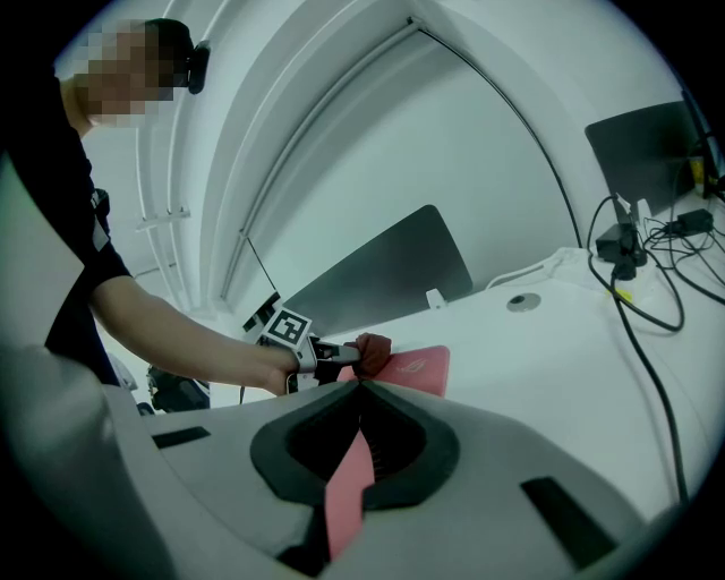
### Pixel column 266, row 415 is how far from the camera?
2.3 inches.

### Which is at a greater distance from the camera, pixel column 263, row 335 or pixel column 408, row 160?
Pixel column 408, row 160.

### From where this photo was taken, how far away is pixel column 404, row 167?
22.2 inches.

